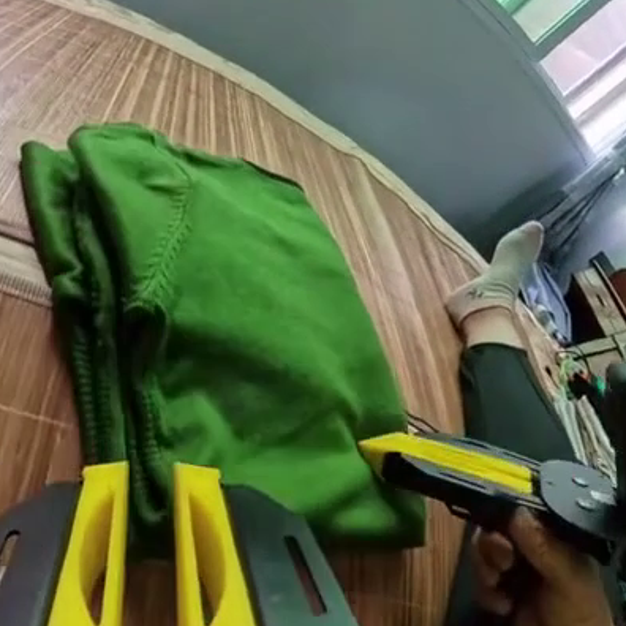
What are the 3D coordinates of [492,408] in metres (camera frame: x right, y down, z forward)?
(0.253, 0.112, 0.614)

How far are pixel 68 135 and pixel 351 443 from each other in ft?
1.260

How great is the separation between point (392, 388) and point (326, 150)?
67.3 centimetres

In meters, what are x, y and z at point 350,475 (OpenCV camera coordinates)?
(0.029, 0.108, 0.301)

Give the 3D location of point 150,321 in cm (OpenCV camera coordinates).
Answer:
(-8.8, 0.2, 24.1)

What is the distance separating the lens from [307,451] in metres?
0.299

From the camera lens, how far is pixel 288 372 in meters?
0.308

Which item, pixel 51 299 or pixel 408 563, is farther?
pixel 408 563

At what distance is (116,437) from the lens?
207 mm

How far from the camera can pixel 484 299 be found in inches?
32.28

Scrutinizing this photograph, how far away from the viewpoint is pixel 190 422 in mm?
242

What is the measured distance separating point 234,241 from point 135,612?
0.274 m

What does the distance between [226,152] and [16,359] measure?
460 mm

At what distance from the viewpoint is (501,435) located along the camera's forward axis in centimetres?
57.0

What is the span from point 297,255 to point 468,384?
15.08 inches

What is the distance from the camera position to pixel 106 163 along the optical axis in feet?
1.038

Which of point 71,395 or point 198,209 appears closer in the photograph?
point 71,395

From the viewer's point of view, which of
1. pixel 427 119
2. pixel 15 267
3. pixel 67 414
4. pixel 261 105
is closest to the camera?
pixel 67 414

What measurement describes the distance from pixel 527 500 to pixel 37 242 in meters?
0.364

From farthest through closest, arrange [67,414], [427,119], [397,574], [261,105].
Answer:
[427,119] > [261,105] > [397,574] > [67,414]

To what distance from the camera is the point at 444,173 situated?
6.676 feet

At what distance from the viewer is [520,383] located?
0.661 meters
